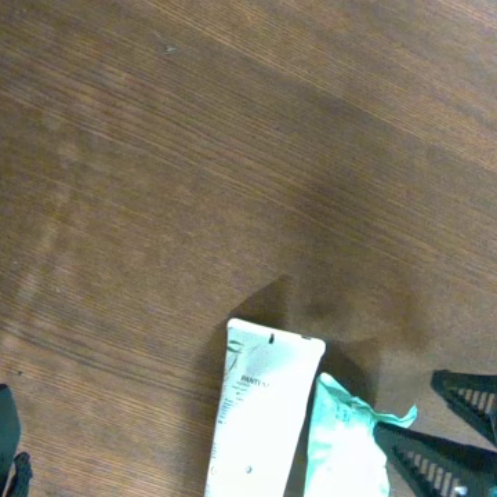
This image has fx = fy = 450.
Which way should you move, and how far in each direction, so you point directly at the pale green pouch at (347, 474)? 7.5 cm right, 21.9 cm down
Relative to my fingertips, how far to the side is the tube at (274, 356)? 2.1 cm right
Determine the axial distance between the fingertips and the pale green pouch at (347, 474). 15.0 cm
How much further along its pointing direction must the tool tip go to reach the level of the tube at (274, 356)? 18.5 cm
